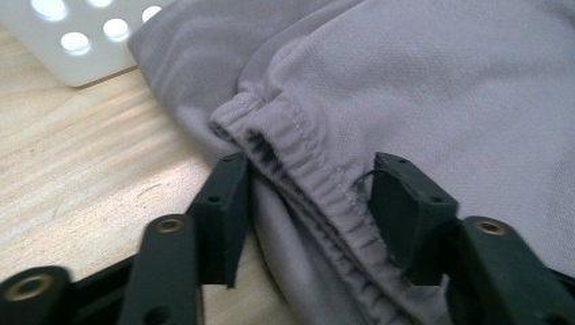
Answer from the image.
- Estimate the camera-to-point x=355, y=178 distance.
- 0.096 meters
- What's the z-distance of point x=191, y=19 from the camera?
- 0.101 meters
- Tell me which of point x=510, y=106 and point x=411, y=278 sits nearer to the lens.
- point x=411, y=278
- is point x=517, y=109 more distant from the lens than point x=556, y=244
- yes
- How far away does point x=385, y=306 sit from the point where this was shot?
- 0.081 meters
